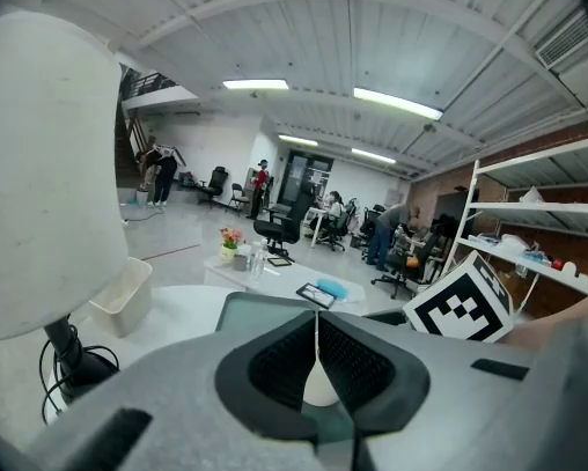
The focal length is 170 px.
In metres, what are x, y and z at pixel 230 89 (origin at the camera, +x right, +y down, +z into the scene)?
(-1.509, -3.234, 3.159)

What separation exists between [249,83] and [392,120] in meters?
2.701

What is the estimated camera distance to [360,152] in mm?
4017

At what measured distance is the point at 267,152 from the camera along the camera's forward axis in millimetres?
4860

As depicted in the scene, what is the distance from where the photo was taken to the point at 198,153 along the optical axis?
470.4 cm

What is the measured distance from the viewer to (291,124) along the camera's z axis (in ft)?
14.826

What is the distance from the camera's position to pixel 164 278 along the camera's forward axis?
1413 millimetres

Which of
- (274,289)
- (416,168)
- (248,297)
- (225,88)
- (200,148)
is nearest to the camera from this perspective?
(248,297)

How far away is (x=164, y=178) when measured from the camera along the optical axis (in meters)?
3.156

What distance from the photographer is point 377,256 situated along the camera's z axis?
317.3cm

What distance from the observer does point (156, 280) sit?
1339 mm

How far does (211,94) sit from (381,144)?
14.729 feet

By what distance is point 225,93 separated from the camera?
3273 millimetres

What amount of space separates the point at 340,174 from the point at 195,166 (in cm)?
431.2

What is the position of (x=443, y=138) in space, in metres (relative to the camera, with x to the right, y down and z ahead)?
(2.880, -1.903, 2.396)

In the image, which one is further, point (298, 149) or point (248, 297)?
point (298, 149)

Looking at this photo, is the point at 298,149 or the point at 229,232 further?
the point at 298,149

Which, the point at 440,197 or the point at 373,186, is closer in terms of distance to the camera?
the point at 440,197

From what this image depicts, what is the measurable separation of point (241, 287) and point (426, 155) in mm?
5029

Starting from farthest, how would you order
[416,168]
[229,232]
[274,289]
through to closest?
1. [416,168]
2. [229,232]
3. [274,289]

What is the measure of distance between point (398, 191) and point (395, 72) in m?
3.349

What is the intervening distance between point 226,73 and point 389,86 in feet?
9.750

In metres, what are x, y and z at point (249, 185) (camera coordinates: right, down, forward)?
(-1.245, -1.362, 4.705)
